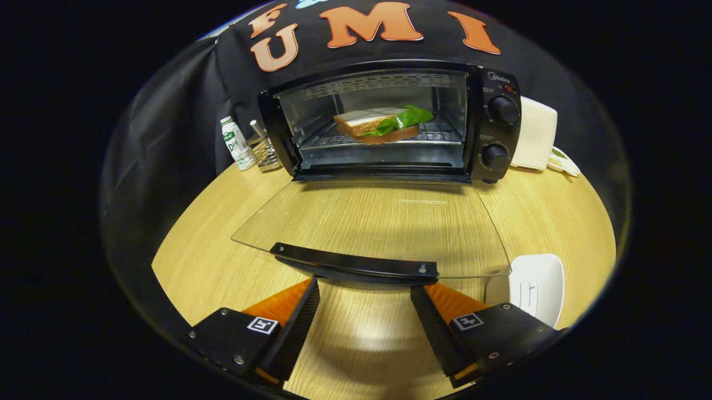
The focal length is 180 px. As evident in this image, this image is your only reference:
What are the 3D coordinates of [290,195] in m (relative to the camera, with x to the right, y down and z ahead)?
(-0.125, -0.023, 0.299)

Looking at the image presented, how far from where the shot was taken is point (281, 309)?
0.090 m

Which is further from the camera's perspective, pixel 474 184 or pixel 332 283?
pixel 474 184

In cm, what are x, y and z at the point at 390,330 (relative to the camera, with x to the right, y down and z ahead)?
(2.5, 12.4, 12.4)

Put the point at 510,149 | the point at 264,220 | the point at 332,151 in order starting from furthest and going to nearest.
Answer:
the point at 332,151, the point at 264,220, the point at 510,149

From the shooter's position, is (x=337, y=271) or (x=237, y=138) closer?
(x=337, y=271)

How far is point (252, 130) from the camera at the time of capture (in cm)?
78.1

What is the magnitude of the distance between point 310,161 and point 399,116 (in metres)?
0.166

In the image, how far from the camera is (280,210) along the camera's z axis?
10.90 inches

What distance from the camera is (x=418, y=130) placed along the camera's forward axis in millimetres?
207

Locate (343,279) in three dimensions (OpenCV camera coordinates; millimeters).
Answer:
(-16, 72, 146)

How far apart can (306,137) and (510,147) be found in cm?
30.5

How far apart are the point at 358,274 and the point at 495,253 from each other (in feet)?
0.497

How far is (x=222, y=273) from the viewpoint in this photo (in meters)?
0.197

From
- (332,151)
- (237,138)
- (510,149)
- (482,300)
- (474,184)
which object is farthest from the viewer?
(237,138)

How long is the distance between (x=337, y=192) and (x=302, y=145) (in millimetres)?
106

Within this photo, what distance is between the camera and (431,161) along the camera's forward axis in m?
0.243

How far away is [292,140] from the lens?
0.244m

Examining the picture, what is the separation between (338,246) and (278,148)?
190mm

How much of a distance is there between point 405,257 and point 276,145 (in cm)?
25.0

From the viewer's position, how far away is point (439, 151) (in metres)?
0.251

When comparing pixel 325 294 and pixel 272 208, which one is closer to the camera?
pixel 325 294

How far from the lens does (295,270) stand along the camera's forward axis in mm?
189
